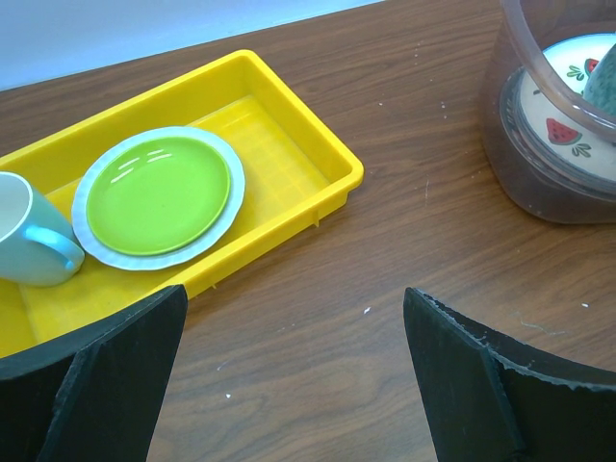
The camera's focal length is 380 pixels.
Input: Look at the lime-green plate at <161, 192>: is the mug to its left or its right in the photo?
Options: right | left
Output: left
Input: Can you confirm whether the lime-green plate at <161, 192> is wider than 0.09m?
Options: Yes | No
Output: Yes
